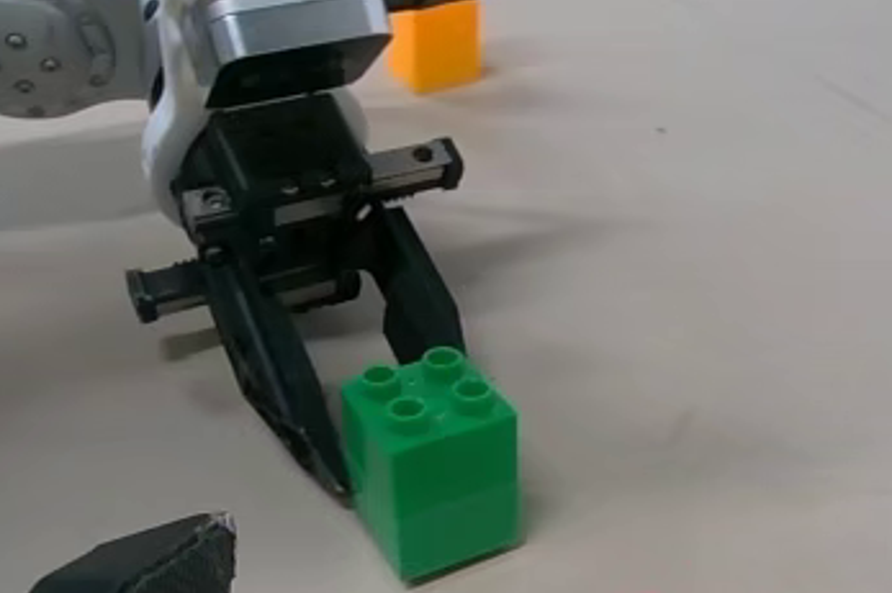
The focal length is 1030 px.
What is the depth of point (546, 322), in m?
0.30
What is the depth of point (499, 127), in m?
0.39
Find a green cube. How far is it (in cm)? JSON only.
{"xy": [430, 437], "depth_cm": 20.2}
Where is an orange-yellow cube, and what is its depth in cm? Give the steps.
Position in the image: (438, 39)
Opposite edges: (388, 58), (479, 40)
Apparent size = sqrt((479 - 388)**2 + (58 - 40)**2) = 93 px
Physical size ~ 3.7 cm
Depth = focal length * physical size / apparent size = 1030 * 3.7 / 93 = 41.0 cm
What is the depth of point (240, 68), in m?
0.22
